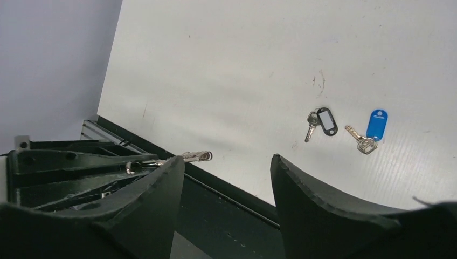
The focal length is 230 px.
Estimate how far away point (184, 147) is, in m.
0.529
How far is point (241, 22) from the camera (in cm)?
46.7
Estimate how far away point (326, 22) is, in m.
0.385
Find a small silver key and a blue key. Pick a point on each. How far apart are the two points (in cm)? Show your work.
Small silver key: at (367, 145), depth ≈ 34.9 cm
Blue key: at (378, 118), depth ≈ 34.4 cm
Difference across the image ≈ 4.3 cm
Depth difference = 34.9 − 34.4 = 0.5 cm
Distance = √(difference across the image² + depth difference²) = √(4.3² + 0.5²) = 4.3 cm
